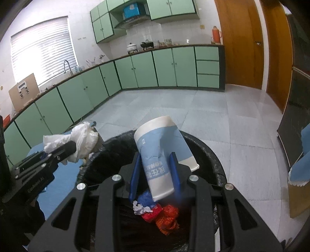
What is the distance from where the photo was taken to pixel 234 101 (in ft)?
4.38

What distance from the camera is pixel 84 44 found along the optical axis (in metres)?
1.78

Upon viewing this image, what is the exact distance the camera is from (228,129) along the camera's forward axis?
3.207 ft

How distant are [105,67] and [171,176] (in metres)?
2.46

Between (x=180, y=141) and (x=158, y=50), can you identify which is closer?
(x=180, y=141)

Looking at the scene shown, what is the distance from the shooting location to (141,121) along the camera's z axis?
1361mm

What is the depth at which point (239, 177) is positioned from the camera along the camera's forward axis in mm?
592

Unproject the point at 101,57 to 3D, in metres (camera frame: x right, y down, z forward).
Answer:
(-1.298, -1.640, 2.246)

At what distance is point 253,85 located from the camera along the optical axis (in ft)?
5.26

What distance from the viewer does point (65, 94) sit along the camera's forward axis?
1378mm

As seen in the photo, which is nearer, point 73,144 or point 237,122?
point 73,144

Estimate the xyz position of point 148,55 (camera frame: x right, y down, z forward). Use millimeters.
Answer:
(-127, -1232, 1771)

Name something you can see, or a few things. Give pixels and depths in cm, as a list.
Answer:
- paper cup (161,155): 10.5 cm

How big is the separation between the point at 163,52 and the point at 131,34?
1168mm

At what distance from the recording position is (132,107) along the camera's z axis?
5.652 ft

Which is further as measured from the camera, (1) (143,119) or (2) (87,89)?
(2) (87,89)

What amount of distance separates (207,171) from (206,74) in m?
1.76

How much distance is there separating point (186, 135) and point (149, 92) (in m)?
1.90
